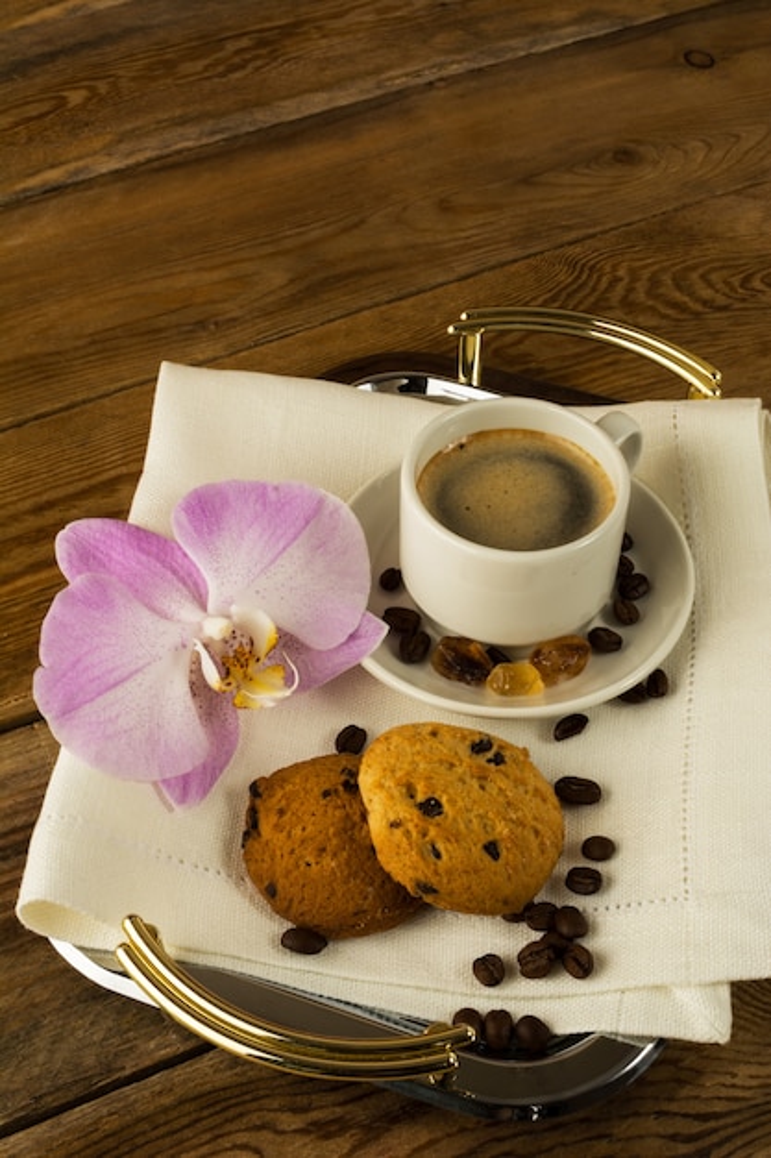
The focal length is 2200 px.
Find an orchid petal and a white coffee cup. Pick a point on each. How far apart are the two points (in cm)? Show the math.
Orchid petal: at (124, 685), depth ≈ 75.1 cm
White coffee cup: at (503, 572), depth ≈ 75.2 cm
Offset across the image ≈ 13.5 cm
Depth offset = 75.2 − 75.1 = 0.1 cm
Total distance = √(offset across the image² + depth offset²) = √(13.5² + 0.1²) = 13.5 cm
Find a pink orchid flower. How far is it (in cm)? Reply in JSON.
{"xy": [200, 626], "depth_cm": 77.2}
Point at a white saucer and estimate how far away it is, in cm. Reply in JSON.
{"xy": [599, 670], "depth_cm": 77.9}
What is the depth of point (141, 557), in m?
0.785
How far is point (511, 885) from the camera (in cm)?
71.0
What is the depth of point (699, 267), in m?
1.028
